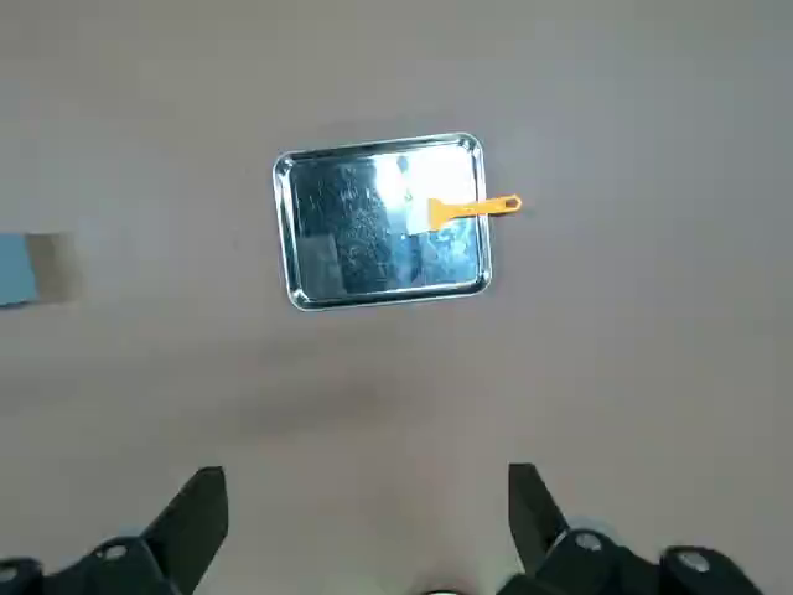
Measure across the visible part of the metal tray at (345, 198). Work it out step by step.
True size ~ 20.6 cm
Opposite edges: (375, 143), (392, 302)
Apparent size = sqrt((392 - 375)**2 + (302 - 143)**2) = 160 px
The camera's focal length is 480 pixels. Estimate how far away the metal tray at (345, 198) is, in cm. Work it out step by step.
Depth = focal length * true size / apparent size = 480 * 20.6 / 160 = 61.8 cm
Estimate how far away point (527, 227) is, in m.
0.625
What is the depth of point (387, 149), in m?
0.613
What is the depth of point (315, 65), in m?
0.606
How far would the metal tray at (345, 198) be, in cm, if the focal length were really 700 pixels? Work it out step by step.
Depth = focal length * true size / apparent size = 700 * 20.6 / 160 = 90.1 cm
